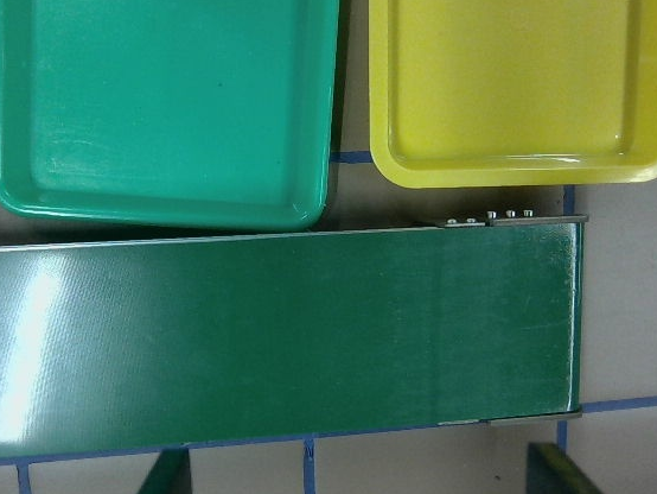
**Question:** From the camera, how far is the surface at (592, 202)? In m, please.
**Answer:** 0.489

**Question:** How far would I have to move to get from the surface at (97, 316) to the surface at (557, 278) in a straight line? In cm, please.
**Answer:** 34.1

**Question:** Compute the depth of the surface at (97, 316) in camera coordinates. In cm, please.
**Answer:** 38.5

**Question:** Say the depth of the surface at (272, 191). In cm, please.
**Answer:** 45.3

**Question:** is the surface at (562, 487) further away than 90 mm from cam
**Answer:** Yes.

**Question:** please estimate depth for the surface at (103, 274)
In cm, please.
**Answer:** 38.1

